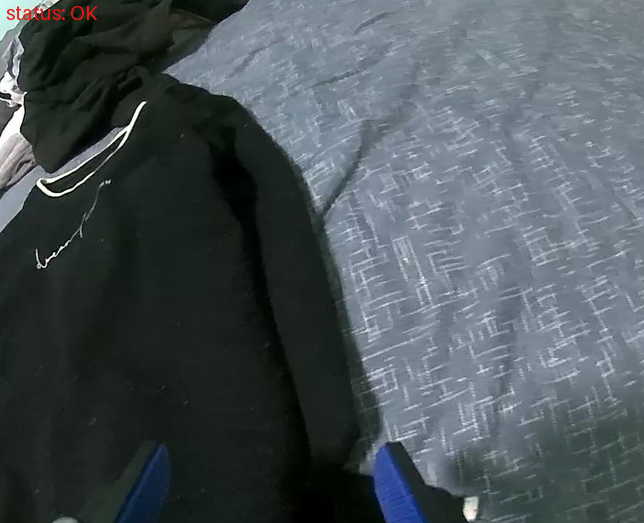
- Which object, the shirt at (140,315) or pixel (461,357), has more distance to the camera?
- I'd go with the shirt at (140,315).
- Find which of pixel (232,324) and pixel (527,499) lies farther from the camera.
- My answer is pixel (232,324).
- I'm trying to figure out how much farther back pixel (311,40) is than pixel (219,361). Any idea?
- The gap is 0.196m.
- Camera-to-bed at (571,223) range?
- The bed at (571,223) sits about 0.202m away.
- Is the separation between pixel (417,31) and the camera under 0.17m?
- no
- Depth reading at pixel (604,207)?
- Looks like 0.199m.
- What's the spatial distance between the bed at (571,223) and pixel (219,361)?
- It's about 0.210m.
